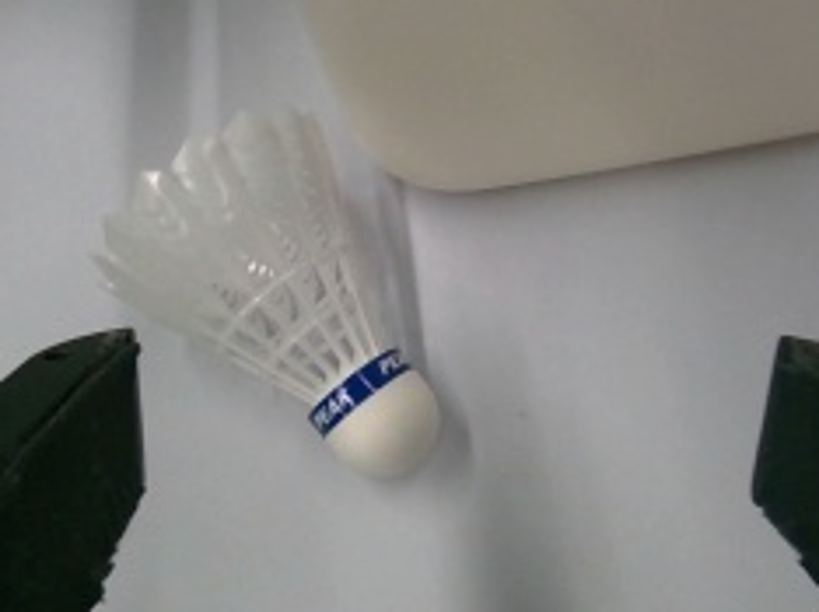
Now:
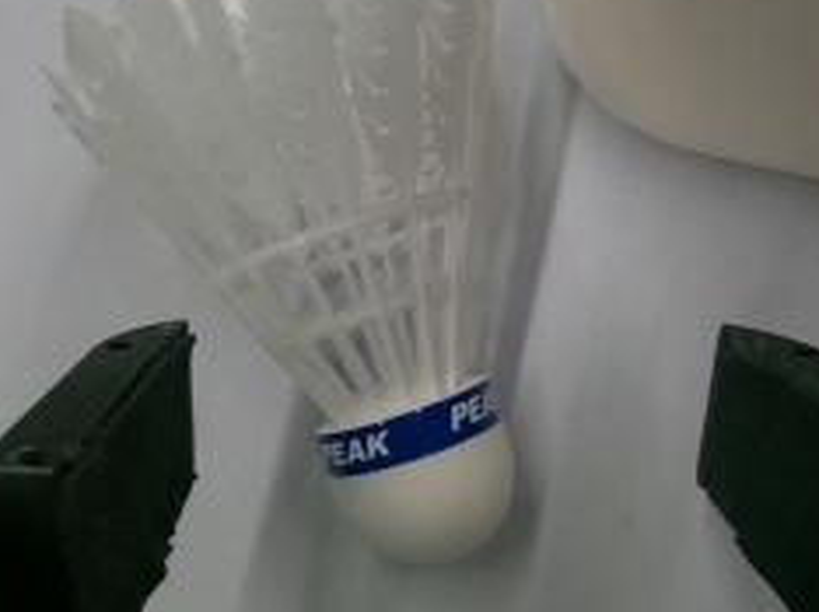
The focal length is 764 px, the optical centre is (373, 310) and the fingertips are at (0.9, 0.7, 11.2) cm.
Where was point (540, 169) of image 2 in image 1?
[397, 237]
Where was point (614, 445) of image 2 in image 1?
[498, 371]
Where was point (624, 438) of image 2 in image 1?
[503, 364]
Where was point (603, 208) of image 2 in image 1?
[441, 244]
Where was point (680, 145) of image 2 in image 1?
[481, 188]
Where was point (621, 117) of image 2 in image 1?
[434, 187]
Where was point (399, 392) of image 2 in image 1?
[348, 366]
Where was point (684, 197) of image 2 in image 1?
[488, 219]
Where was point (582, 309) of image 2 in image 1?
[450, 303]
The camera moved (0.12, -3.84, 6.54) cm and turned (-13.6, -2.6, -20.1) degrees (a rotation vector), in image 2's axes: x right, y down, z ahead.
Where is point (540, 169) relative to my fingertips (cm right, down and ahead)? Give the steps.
Match in image 1: (397, 237)
Lens distortion: small
Corrected for the turn = (397, 237) rotated by (13.6, 2.6, 20.1) degrees = (491, 69)
Shift in y = 69 - 169 = -100 px
Pixels from centre = 69 - 310 = -241 px
Depth = (focal length · move down - pixels from centre · move ahead) / shift = (764 · (-3.84) - (-241) · 6.54) / (-100) = (-2933.76 - (-1576.14)) / (-100) = -1357.62 / (-100) = 13.6 cm
Right of the camera = (x - centre x) · depth / focal length = (540 - 373) · 13.6 / 764 = 3.0 cm
Down from the camera = (y - centre y) · depth / focal length = (169 - 310) · 13.6 / 764 = -2.5 cm
From the fingertips = (right, down, depth) - fingertips = (3.0, -2.5, 13.6) - (0.9, 0.7, 11.2) = (2.1, -3.2, 2.4) cm
Is that point where the fingertips would close? no
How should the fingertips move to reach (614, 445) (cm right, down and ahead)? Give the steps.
Match in image 1: (498, 371)
Lens distortion: small
Corrected for the turn = (498, 371) rotated by (13.6, 2.6, 20.1) degrees = (536, 238)
Shift in y = 238 - 445 = -207 px
Pixels from centre = 238 - 310 = -72 px
Depth = (focal length · move down - pixels from centre · move ahead) / shift = (764 · (-3.84) - (-72) · 6.54) / (-207) = (-2933.76 - (-470.88)) / (-207) = -2462.88 / (-207) = 11.9 cm
Right of the camera = (x - centre x) · depth / focal length = (614 - 373) · 11.9 / 764 = 3.8 cm
Down from the camera = (y - centre y) · depth / focal length = (445 - 310) · 11.9 / 764 = 2.1 cm
From the fingertips = (right, down, depth) - fingertips = (3.8, 2.1, 11.9) - (0.9, 0.7, 11.2) = (2.9, 1.4, 0.7) cm
Is that point where the fingertips would close? maybe
